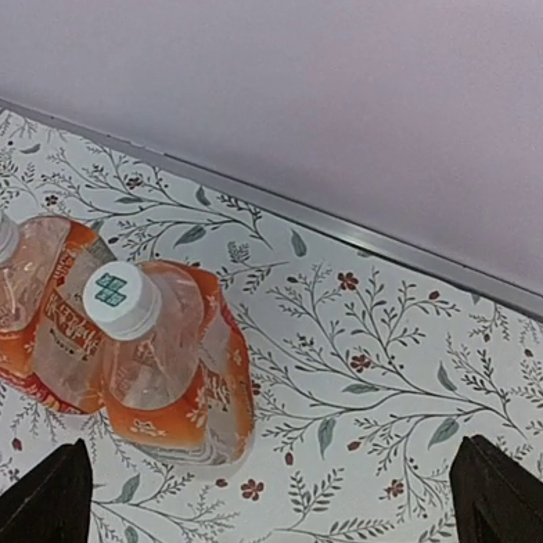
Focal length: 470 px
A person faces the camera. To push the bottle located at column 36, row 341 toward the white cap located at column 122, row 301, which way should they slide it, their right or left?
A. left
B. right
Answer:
A. left
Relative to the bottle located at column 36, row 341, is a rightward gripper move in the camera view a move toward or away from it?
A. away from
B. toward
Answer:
A. away from
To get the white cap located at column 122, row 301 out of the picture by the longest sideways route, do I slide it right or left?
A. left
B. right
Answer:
B. right
